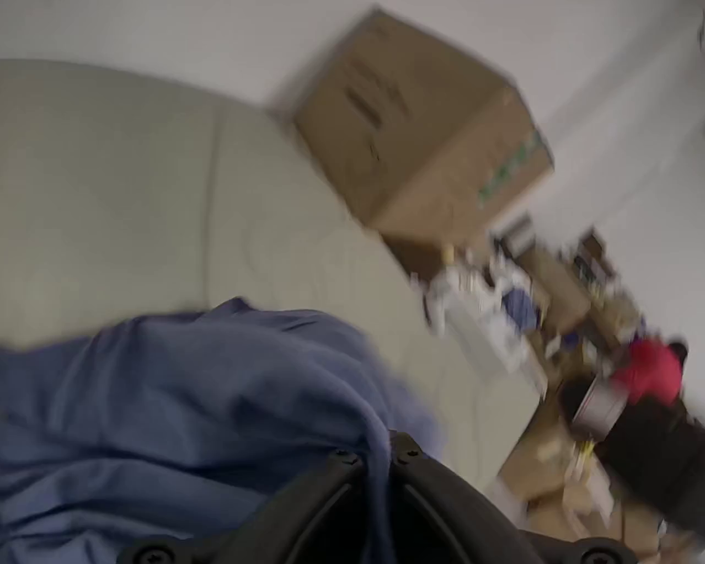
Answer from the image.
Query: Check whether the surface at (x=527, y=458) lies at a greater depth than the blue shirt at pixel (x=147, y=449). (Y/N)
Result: Y
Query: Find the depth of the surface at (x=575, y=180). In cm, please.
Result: The z-distance from the camera to the surface at (x=575, y=180) is 226.7 cm.
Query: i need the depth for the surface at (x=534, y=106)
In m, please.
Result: The surface at (x=534, y=106) has a depth from the camera of 1.421 m.
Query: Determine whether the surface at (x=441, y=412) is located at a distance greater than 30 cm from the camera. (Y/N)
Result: Y
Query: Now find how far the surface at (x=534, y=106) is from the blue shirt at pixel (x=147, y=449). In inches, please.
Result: The blue shirt at pixel (x=147, y=449) and the surface at (x=534, y=106) are 81.2 in apart.
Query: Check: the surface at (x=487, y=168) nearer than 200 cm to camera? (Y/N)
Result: Y
